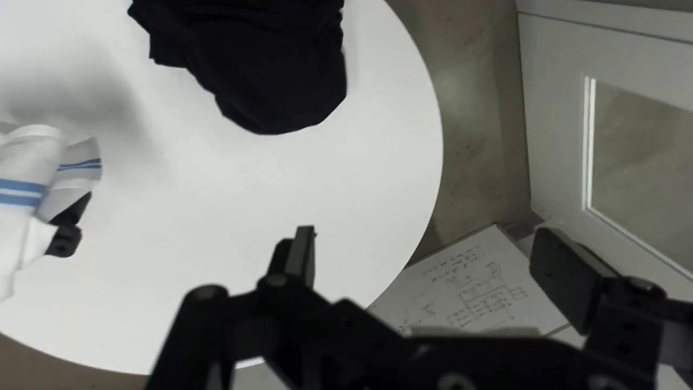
**Question:** depth from camera for the surface at (667, 204)
Measure in inches. Answer in JSON.
**Answer:** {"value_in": 51.1}

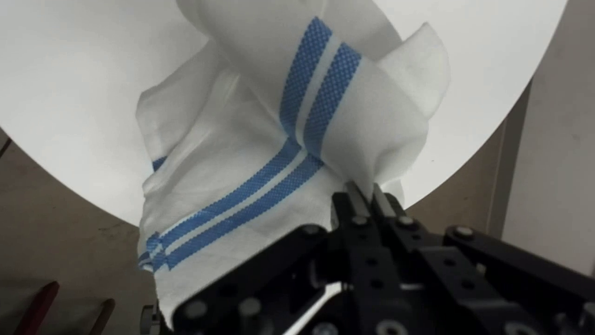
**Question:** depth from camera for the surface at (477, 171)
Measure in inches. Answer in JSON.
**Answer:** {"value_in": 66.1}

